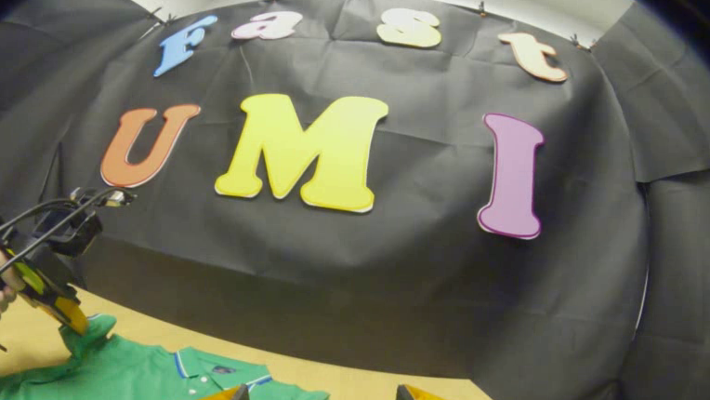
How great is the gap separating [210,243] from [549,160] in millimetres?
785

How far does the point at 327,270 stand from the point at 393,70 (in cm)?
61.1

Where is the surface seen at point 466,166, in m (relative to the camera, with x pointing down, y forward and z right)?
(-0.087, 0.591, 0.232)

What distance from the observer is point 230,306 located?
53.6cm

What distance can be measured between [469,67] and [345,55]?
13.71 inches

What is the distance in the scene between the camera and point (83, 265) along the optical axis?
55.8 cm

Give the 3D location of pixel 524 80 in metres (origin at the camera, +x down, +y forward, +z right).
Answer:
(-0.428, 0.704, 0.493)

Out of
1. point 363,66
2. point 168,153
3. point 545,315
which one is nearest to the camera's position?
point 545,315

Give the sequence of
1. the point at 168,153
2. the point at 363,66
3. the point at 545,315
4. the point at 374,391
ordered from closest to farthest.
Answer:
the point at 374,391
the point at 545,315
the point at 168,153
the point at 363,66

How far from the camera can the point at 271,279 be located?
538 millimetres

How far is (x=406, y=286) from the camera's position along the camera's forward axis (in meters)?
0.539

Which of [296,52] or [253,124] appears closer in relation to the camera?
[253,124]

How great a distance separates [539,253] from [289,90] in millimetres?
721

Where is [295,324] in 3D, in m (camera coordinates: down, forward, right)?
(0.278, 0.535, -0.119)

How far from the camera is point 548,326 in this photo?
48.7 centimetres

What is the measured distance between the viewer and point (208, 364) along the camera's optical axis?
0.383 metres

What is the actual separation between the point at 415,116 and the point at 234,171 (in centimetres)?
43.0

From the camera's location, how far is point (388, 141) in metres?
0.635

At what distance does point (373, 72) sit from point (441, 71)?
189mm

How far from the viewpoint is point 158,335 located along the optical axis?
45.6 centimetres

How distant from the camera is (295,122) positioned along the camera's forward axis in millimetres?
665

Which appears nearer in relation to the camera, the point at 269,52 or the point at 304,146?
the point at 304,146

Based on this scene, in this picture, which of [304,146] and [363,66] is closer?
[304,146]
